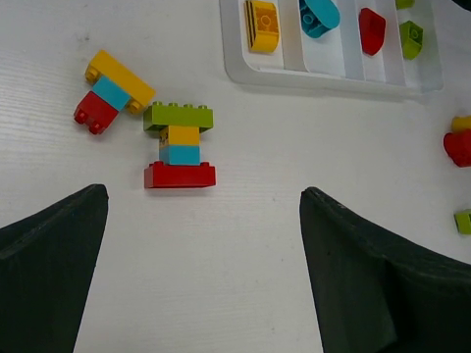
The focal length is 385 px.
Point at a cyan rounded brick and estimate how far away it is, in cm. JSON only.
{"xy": [319, 10], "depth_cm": 46.6}
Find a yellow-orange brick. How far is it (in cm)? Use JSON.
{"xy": [262, 24], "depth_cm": 43.8}
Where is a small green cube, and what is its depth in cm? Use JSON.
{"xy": [468, 221], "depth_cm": 55.2}
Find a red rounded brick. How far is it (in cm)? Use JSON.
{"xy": [461, 148], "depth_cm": 57.1}
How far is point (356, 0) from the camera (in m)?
0.548
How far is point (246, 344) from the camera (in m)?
0.392
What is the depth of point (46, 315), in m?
0.098
